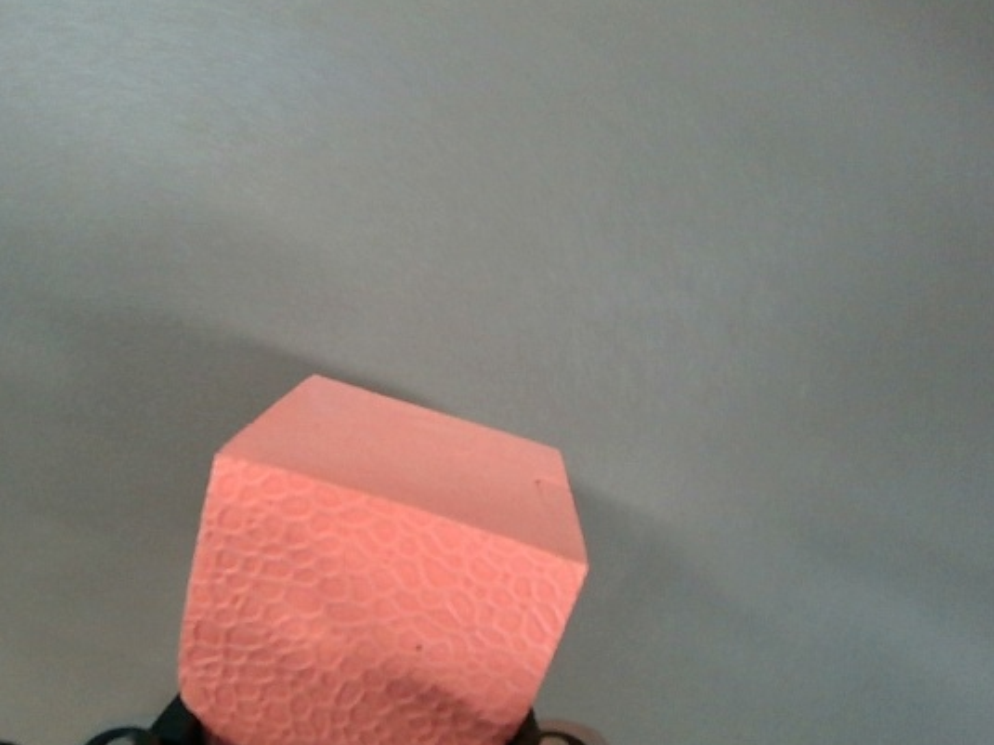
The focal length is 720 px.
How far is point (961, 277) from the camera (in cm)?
21.4
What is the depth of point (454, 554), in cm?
10.4
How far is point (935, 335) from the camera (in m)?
0.218
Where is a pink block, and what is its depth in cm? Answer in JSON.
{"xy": [391, 563], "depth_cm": 10.6}
